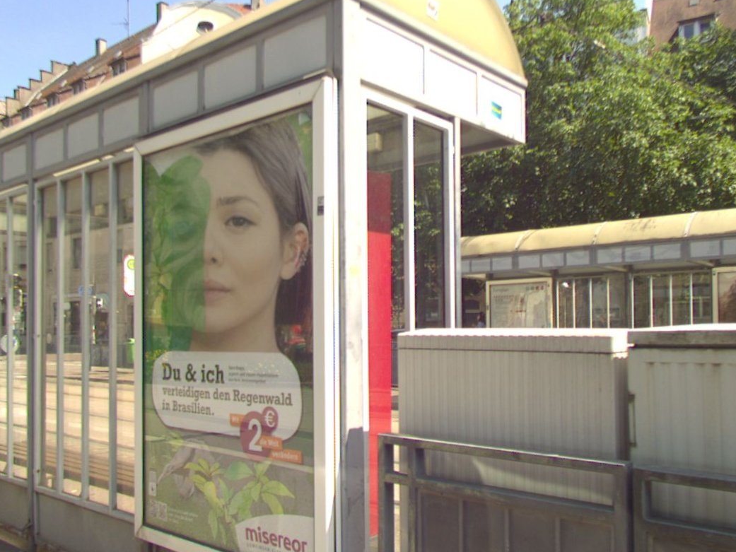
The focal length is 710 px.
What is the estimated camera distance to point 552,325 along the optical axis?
2195mm

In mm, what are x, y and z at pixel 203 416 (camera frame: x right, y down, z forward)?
(-2775, 2307, 11720)

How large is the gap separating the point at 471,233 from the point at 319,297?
91 cm

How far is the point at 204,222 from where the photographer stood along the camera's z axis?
3003 mm

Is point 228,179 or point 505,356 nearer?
point 505,356

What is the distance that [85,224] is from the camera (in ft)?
12.5

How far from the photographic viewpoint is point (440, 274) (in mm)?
3026

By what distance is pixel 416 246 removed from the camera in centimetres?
286

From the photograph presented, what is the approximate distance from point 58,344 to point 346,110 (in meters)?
2.41

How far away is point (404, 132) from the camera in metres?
2.86

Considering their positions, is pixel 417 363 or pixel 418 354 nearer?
pixel 418 354

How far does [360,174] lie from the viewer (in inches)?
103

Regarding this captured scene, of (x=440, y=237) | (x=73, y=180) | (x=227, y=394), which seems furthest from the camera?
(x=227, y=394)

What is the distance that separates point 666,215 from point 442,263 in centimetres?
831

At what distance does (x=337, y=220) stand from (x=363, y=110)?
0.41 m

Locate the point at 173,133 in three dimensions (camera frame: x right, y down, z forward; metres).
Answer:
(-0.87, -0.62, 3.14)

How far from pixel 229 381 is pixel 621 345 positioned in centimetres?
1650

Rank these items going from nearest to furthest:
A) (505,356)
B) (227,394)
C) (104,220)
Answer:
1. (505,356)
2. (104,220)
3. (227,394)

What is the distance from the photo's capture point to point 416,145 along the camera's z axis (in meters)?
2.91

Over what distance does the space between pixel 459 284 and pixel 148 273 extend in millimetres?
1439

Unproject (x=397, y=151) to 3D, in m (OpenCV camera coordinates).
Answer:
(0.12, -0.49, 2.88)

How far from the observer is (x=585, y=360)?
204 cm

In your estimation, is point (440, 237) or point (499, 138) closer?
point (440, 237)
